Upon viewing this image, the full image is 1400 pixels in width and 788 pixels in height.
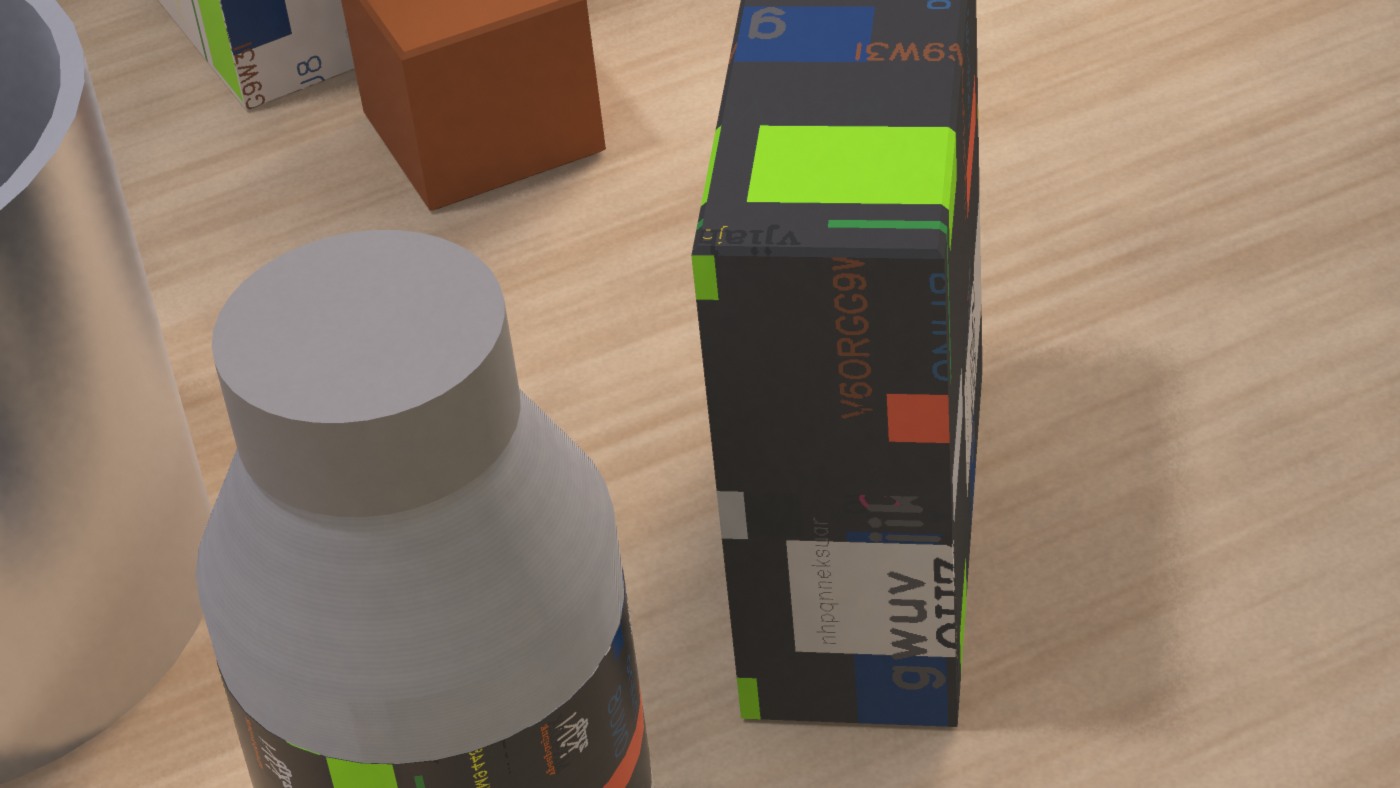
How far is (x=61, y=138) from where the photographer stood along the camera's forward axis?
13.38 inches

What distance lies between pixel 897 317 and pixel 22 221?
0.106 metres

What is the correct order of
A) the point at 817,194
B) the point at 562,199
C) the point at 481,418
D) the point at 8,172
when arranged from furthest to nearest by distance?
the point at 562,199 > the point at 8,172 > the point at 817,194 > the point at 481,418

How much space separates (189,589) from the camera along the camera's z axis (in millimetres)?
391

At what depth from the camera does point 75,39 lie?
0.356 metres

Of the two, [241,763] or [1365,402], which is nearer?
[241,763]

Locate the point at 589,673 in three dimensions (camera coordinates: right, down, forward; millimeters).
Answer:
(-12, 30, 299)

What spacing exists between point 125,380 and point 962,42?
0.117m

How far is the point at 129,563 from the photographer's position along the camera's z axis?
1.226ft

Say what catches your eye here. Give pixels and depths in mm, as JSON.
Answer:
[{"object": "bottle", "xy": [409, 539], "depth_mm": 281}]

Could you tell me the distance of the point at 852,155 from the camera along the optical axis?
329 mm

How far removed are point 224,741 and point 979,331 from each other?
0.124m

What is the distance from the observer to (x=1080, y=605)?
1.262ft

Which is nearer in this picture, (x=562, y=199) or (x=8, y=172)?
(x=8, y=172)

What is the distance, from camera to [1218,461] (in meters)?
0.403

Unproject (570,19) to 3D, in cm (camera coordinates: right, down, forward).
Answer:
(-2.1, -6.1, 45.0)

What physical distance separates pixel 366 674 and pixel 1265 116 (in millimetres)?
232

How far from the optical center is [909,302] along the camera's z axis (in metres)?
0.320
